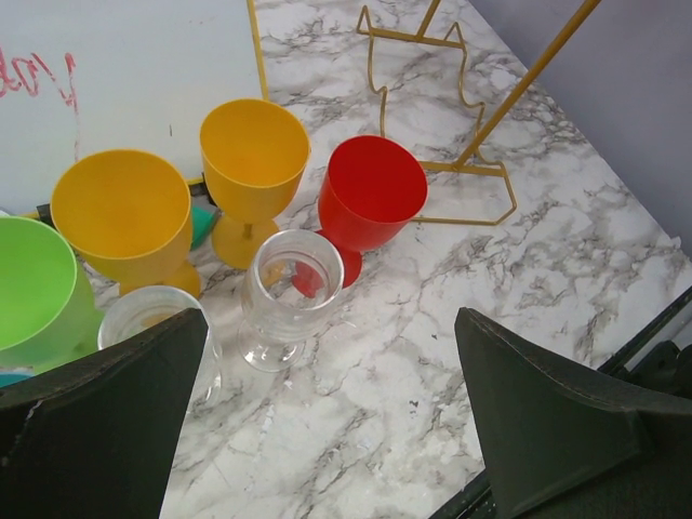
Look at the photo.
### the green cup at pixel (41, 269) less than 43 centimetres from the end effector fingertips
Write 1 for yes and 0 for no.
1

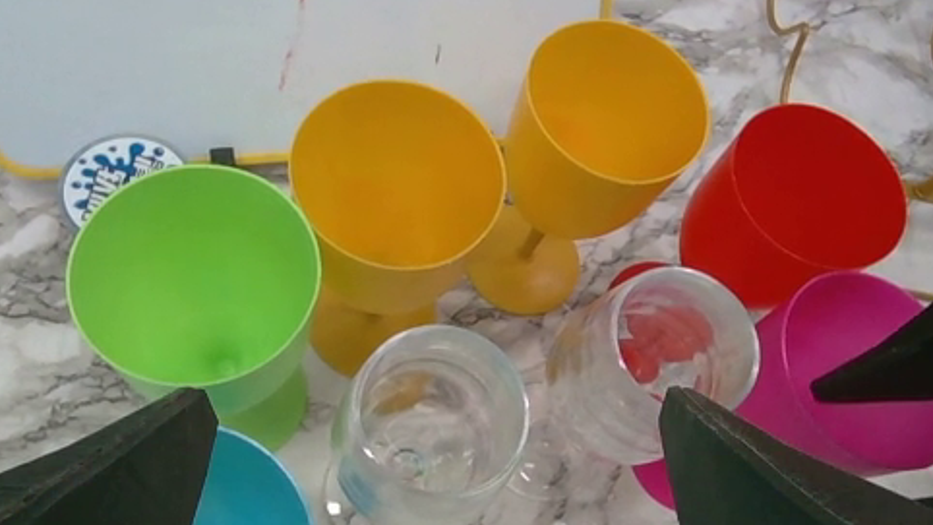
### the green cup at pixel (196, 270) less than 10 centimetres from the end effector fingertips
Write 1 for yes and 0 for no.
0

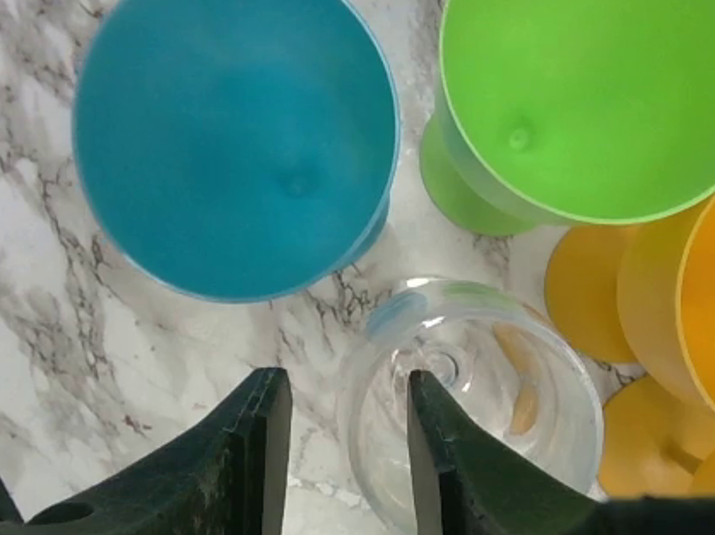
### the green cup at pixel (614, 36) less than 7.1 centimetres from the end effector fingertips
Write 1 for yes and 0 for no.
0

